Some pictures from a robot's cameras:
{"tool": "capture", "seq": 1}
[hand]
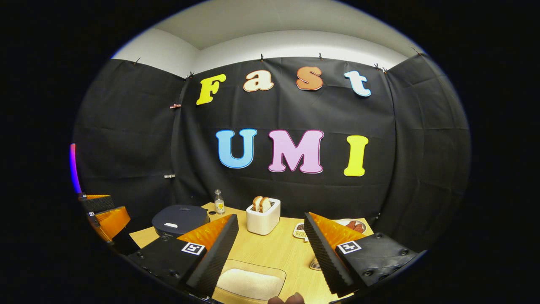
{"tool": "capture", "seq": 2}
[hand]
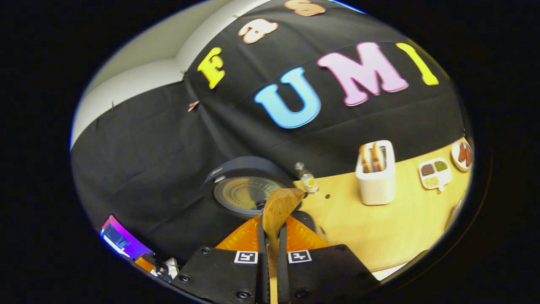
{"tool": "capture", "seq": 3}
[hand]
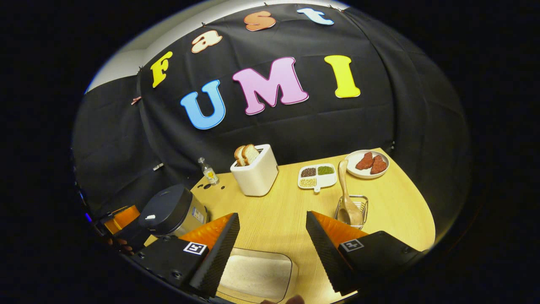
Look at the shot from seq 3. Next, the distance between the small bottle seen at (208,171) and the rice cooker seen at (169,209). ~407 millimeters
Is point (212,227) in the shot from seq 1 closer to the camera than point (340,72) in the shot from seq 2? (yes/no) Yes
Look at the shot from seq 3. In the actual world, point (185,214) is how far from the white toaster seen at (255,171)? ~288 millimeters
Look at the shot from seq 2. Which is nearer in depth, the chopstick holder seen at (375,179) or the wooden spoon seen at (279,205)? The wooden spoon
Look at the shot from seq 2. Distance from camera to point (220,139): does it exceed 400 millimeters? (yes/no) Yes
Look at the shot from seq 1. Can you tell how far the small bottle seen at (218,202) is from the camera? ~746 millimeters
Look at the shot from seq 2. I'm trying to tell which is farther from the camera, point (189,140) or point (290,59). Point (189,140)
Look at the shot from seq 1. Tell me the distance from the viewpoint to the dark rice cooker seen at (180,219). ~375 millimeters
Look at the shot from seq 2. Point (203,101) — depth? ~837 millimeters
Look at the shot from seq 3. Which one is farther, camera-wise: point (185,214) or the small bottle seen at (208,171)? The small bottle seen at (208,171)
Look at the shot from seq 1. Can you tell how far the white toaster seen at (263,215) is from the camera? ~553 millimeters
